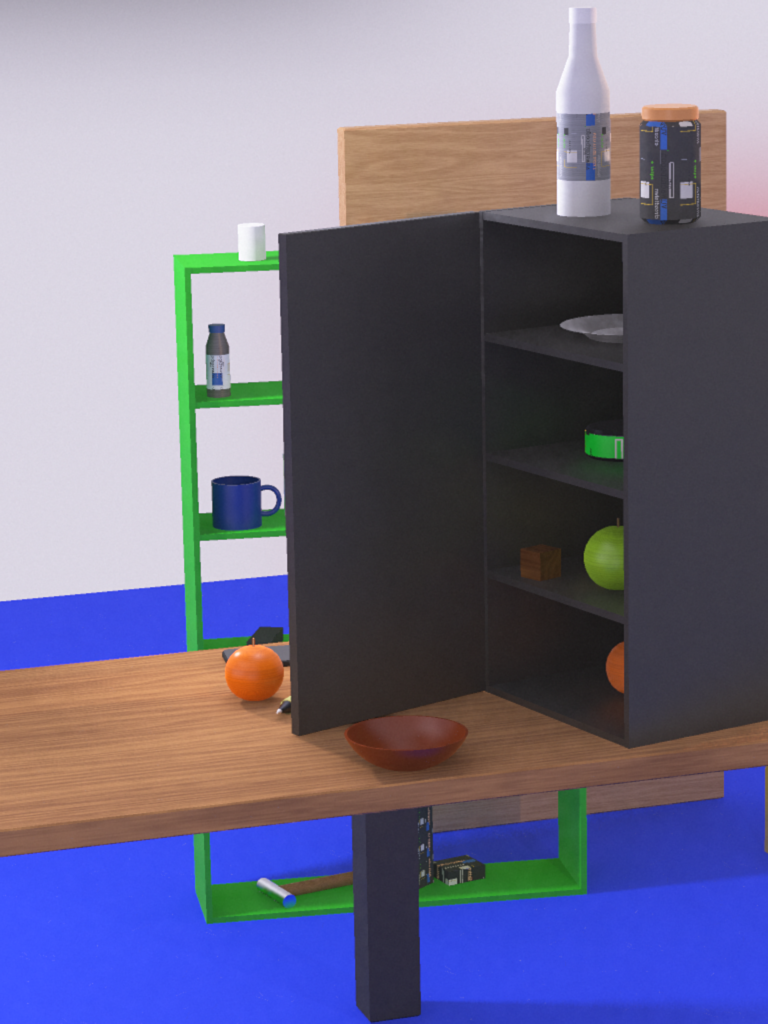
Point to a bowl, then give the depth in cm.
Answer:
[406,741], 335.8 cm

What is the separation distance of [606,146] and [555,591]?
50.6cm

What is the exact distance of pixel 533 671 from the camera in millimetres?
3615

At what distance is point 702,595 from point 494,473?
31.3 cm

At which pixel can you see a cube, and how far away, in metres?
(540, 562), 3.491 metres

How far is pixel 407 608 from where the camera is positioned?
3.490 metres

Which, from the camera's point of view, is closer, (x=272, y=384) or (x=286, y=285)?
(x=286, y=285)

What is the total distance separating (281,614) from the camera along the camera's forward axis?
7803 millimetres

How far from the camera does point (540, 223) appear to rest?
3369 mm

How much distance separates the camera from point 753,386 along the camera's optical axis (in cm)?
335.5

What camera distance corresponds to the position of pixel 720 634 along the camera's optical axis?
3391 millimetres

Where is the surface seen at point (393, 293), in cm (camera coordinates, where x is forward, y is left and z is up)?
(340.5, -1.1, 24.6)

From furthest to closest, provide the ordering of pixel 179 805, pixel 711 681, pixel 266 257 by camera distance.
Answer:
pixel 266 257 > pixel 711 681 > pixel 179 805

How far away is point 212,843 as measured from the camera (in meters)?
5.993

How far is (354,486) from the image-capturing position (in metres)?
3.412

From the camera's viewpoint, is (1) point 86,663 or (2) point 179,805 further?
(1) point 86,663

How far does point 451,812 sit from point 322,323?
2805 millimetres

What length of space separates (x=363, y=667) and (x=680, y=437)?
1.505 feet

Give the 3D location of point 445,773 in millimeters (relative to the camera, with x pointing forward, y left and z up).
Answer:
(3274, -67, -283)
